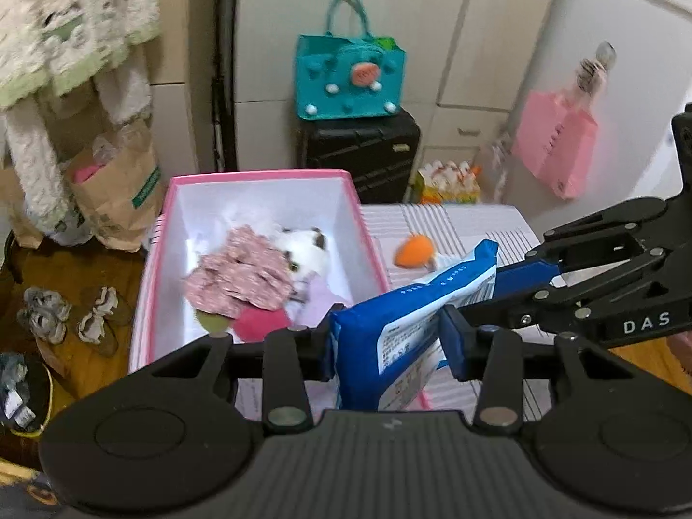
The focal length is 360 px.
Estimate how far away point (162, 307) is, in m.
0.267
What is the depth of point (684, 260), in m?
0.123
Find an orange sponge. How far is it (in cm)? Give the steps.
Position in the image: (416, 249)
Opposite edges: (397, 251), (433, 251)
Apparent span = 433 - 397 = 36 px
True span ≈ 4.8 cm
Distance from the camera = focal length · true span / apparent span = 360 · 4.8 / 36 = 48.0 cm
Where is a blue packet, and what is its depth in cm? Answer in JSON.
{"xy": [387, 351], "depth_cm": 12.8}
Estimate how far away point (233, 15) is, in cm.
81.8
